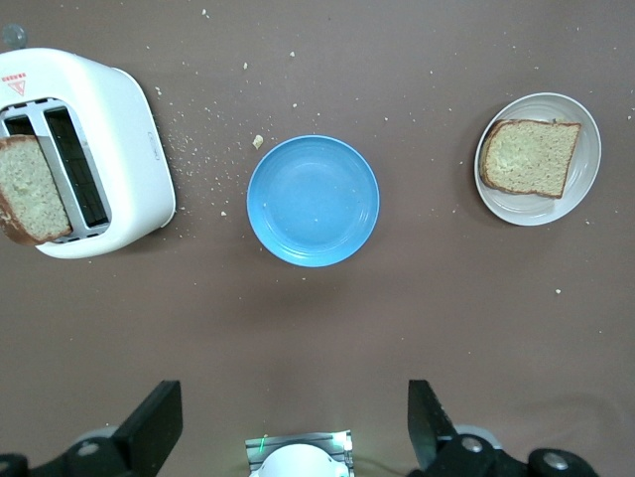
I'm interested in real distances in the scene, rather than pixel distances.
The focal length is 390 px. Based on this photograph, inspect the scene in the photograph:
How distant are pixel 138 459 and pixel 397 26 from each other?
0.589 m

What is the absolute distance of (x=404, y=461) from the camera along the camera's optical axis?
28.71 inches

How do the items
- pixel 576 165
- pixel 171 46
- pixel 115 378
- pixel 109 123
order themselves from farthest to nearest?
pixel 115 378, pixel 576 165, pixel 171 46, pixel 109 123

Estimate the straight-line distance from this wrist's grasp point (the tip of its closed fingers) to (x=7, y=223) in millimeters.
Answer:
344

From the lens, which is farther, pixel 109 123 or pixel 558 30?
pixel 558 30

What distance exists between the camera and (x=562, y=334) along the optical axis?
0.680m

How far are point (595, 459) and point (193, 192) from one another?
907mm

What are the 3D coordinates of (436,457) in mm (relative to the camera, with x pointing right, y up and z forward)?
(31, -58, 103)

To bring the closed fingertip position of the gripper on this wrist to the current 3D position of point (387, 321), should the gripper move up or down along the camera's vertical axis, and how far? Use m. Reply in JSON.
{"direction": "down", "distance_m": 0.071}

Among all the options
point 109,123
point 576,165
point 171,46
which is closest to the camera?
point 109,123

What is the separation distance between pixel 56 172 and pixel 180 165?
0.180 m

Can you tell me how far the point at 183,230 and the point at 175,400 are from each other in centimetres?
48.5

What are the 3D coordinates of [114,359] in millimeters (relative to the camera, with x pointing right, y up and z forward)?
(-348, -196, 642)

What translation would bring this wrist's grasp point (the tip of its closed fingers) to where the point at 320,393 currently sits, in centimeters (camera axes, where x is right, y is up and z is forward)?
(1.0, -20.4, 51.7)

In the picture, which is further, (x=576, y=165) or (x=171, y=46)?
(x=576, y=165)

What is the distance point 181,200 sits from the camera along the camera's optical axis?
0.584 metres

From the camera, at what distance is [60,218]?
412 millimetres

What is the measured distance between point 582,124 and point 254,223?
516 mm

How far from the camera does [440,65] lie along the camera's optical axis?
1.826ft

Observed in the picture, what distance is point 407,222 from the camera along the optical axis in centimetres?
61.3

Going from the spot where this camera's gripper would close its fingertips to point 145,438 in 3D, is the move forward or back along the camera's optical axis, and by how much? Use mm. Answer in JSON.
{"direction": "back", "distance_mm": 47}

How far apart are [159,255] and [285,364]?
277 millimetres

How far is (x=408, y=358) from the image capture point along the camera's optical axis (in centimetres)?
67.4

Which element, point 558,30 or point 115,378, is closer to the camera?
point 558,30

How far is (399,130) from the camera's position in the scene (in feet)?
1.893

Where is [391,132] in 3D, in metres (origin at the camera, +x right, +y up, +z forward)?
(0.106, 0.165, 0.577)

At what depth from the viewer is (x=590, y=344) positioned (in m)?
0.688
